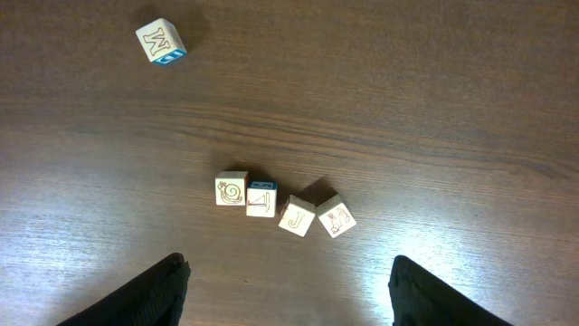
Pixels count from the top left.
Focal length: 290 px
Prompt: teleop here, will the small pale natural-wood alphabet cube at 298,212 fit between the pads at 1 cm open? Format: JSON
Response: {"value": false}

